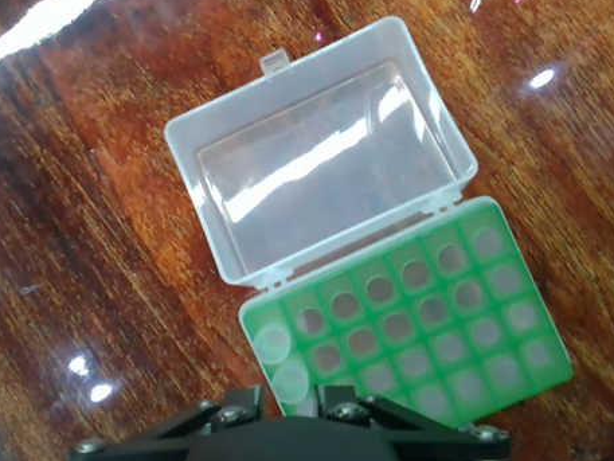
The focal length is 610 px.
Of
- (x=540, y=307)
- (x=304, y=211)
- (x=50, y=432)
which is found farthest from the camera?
(x=50, y=432)

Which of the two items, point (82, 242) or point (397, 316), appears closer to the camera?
point (397, 316)

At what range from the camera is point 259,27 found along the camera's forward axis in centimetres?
39.3

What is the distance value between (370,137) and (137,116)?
0.501ft

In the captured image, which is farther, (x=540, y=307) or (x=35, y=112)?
(x=35, y=112)

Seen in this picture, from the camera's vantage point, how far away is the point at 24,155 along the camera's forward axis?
1.316ft

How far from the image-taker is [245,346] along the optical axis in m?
0.402

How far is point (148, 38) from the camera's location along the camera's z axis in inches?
15.56

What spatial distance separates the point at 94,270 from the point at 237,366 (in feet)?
0.373

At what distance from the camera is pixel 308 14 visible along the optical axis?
0.392 m

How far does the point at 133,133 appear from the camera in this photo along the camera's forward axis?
0.398 m

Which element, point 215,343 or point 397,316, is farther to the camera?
point 215,343

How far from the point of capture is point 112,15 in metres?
0.395

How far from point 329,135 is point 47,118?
0.187 meters

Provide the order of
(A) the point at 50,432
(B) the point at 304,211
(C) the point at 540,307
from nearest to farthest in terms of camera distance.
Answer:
(C) the point at 540,307, (B) the point at 304,211, (A) the point at 50,432

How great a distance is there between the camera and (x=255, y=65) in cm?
39.5

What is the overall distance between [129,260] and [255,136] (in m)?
0.118

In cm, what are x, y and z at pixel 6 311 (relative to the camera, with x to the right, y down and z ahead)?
(-20.1, 5.4, 40.6)

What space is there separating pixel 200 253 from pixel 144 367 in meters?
0.085

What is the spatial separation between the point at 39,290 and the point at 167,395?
11.0cm

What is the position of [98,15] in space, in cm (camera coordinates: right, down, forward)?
(-13.6, -14.0, 39.6)

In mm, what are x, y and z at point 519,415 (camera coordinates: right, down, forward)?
(138, 121, 399)

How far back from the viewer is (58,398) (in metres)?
0.407
